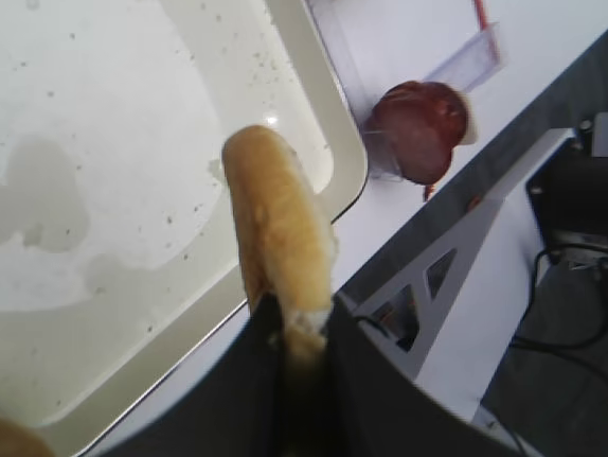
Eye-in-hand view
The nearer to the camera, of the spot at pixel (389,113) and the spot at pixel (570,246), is the spot at pixel (389,113).
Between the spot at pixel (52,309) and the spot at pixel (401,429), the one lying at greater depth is the spot at pixel (52,309).
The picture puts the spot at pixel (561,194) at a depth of 45.4 cm.
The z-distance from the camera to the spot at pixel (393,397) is 7.5 cm.
